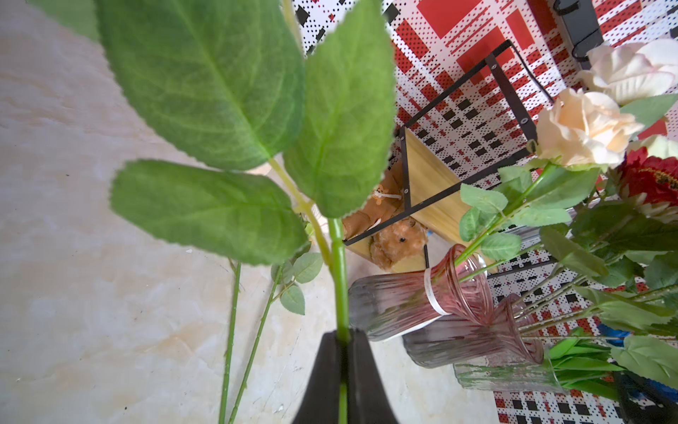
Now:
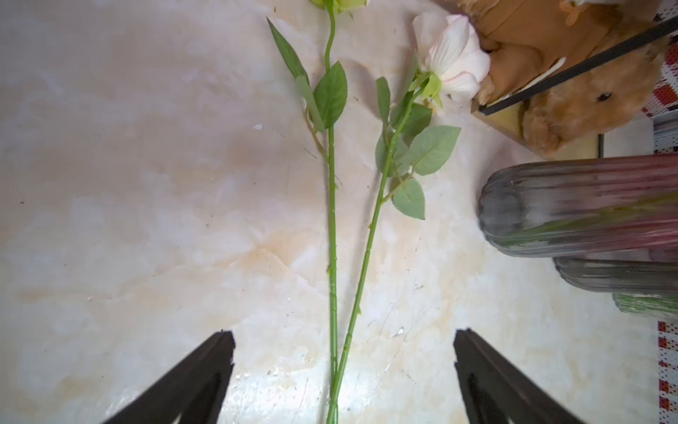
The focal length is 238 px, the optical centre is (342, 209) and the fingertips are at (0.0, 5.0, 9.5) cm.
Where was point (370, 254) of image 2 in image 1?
[259, 341]
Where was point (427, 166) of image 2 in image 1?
[305, 277]
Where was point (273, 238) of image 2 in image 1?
[185, 329]
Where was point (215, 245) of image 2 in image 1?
[138, 334]
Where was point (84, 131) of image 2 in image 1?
[61, 253]
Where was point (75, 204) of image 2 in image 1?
[35, 303]
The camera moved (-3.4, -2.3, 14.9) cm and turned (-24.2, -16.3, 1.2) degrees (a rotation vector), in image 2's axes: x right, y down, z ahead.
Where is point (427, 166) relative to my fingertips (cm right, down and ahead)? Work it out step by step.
Same point in image 1: (305, 277)
Lens distortion: small
Corrected for the turn = (305, 277) rotated by (24.2, 16.3, -1.2) degrees = (375, 174)
Shift in x = 375 - 427 = -52 px
Pixels from centre = 375 - 342 = 33 px
Depth = (focal length * move right - pixels from centre * move ahead) / shift = (238 * (-3.4) - 33 * 14.9) / (-52) = (-809.2 - 491.7) / (-52) = -1300.9 / (-52) = 25.0 cm
Right of the camera ~ 8.9 cm
Down from the camera ~ -4.2 cm
From the fingertips = (right, down, depth) - fingertips = (8.9, -4.2, 25.0) - (0.0, 5.0, 9.5) = (8.9, -9.2, 15.5) cm
Between the fingers? no
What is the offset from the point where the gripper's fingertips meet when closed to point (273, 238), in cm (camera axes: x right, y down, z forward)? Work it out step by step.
Same point in image 1: (185, 329)
Lens distortion: small, but non-square pixels can throw off triangulation
Depth ~ 19.8 cm
Right of the camera = (x - centre x) * depth / focal length = (273 - 342) * 19.8 / 238 = -5.7 cm
Down from the camera = (y - centre y) * depth / focal length = (238 - 209) * 19.8 / 238 = 2.4 cm
From the fingertips = (right, down, depth) - fingertips = (-5.7, 2.4, 19.8) - (0.0, 5.0, 9.5) = (-5.7, -2.6, 10.3) cm
Between the fingers? no
